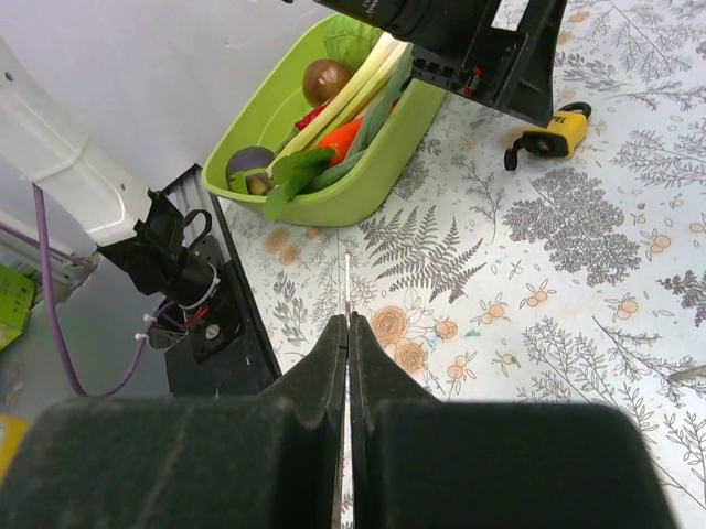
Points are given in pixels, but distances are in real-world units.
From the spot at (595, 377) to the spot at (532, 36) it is 234 millimeters.
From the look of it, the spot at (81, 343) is 646 millimeters from the camera.
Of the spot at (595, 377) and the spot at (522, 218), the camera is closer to the spot at (595, 377).
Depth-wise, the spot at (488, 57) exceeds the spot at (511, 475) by 273 millimeters.
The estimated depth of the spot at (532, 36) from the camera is 283 millimeters.
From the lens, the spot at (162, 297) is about 608 millimeters away.
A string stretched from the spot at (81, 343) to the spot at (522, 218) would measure 637 millimeters.
